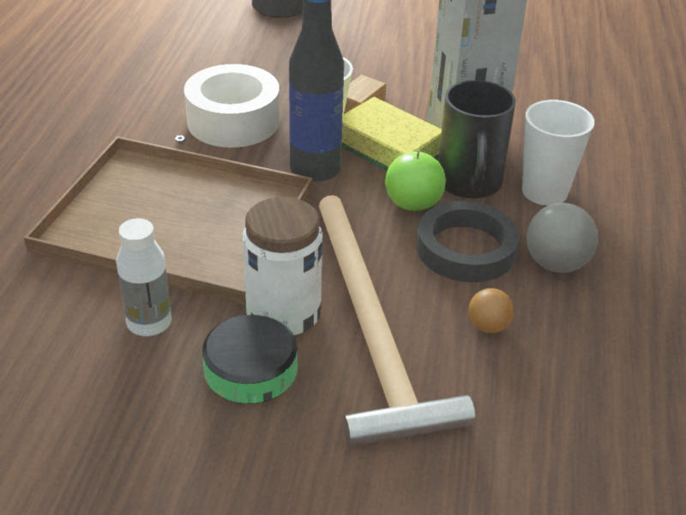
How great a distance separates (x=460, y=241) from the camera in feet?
3.412

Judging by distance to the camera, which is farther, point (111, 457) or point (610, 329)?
point (610, 329)

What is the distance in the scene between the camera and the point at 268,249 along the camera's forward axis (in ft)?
2.796

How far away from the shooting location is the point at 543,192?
1081mm

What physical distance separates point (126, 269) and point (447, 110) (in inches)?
15.65

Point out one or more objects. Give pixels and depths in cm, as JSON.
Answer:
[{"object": "hammer", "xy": [384, 354], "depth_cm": 87.6}]

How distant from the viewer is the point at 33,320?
931 millimetres

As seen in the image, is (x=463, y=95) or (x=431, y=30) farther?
(x=431, y=30)

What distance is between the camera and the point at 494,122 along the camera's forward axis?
1.036 meters

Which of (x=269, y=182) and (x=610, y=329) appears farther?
(x=269, y=182)

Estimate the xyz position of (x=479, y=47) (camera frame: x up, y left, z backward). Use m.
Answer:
(0.233, -0.152, -1.076)

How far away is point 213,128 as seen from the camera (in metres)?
1.149

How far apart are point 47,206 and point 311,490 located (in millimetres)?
476

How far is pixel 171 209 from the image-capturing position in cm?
106.4

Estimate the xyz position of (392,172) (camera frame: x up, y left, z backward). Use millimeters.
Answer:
(93, -54, -1052)

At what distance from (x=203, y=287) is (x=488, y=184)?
348 millimetres

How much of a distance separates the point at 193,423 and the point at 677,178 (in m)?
0.648

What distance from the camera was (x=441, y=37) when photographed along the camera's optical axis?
1.120 meters
